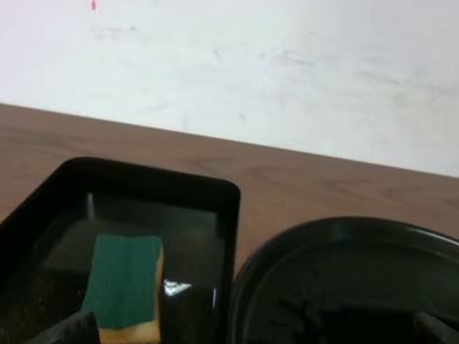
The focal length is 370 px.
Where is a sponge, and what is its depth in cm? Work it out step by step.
Location: (124, 284)
Edge pixels: (87, 289), (159, 292)
Size in the image = √((159 - 87)² + (292 - 289)²) = 72 px
Real size ≈ 5.1 cm
Depth = focal length · real size / size in the image = 370 · 5.1 / 72 = 26.2 cm
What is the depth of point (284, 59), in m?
0.551
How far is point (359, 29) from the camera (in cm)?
52.8
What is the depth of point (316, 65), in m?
0.555
